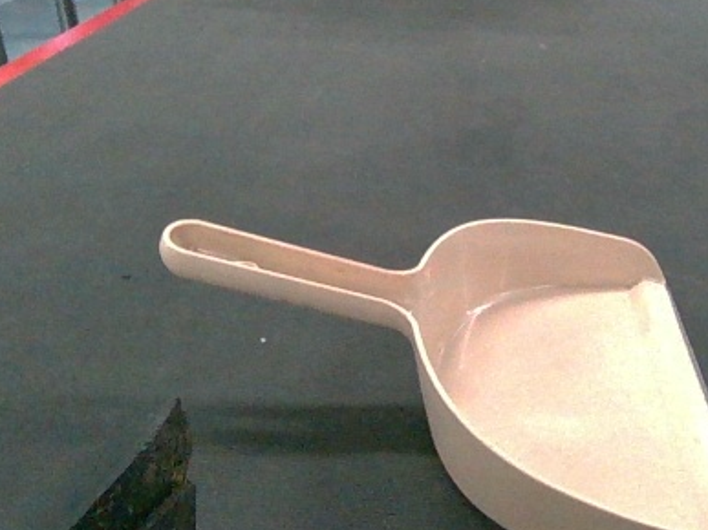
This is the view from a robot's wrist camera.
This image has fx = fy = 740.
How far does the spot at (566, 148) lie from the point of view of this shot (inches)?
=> approximately 26.5 inches
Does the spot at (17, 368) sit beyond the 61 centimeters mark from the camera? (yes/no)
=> no
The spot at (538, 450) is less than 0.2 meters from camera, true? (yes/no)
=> no
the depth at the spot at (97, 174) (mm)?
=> approximately 666 millimeters
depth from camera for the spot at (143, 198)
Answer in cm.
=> approximately 62.7 centimeters
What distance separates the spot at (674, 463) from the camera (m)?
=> approximately 0.346 meters
